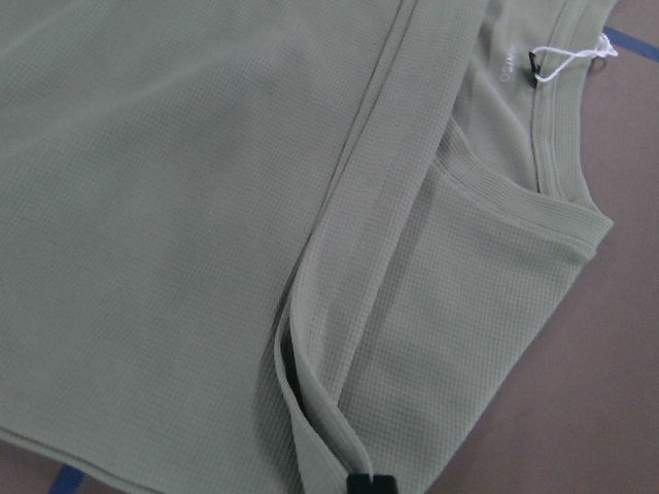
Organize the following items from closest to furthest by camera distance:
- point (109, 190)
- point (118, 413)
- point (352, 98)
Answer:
point (118, 413), point (109, 190), point (352, 98)

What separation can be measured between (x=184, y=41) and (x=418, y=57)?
0.403ft

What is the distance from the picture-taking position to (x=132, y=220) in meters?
0.215

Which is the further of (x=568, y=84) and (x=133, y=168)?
(x=568, y=84)

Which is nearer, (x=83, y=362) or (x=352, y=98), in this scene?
(x=83, y=362)

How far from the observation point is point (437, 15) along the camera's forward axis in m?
0.262

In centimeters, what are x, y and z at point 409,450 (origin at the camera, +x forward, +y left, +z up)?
(19.7, -3.3, -8.5)

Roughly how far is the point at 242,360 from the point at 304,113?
12.5 centimetres

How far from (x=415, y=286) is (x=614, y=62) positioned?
17.8 centimetres

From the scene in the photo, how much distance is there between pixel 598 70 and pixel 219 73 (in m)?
0.207

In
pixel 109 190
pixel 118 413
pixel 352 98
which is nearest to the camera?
pixel 118 413

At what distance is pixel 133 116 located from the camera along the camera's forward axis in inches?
8.96

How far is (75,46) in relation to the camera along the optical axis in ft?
0.784

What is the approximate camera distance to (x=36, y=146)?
8.52 inches

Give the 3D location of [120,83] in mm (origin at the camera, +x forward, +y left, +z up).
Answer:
(235, 104, 80)

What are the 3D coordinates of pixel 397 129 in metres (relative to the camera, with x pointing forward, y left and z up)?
(0.241, -0.034, 0.059)

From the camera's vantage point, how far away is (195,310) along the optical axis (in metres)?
0.207

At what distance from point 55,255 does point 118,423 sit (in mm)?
77

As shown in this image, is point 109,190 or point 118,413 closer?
point 118,413

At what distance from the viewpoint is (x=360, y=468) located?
0.162 meters

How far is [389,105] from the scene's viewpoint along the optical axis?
0.246 m

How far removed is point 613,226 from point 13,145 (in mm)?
290

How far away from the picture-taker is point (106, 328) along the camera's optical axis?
201 mm
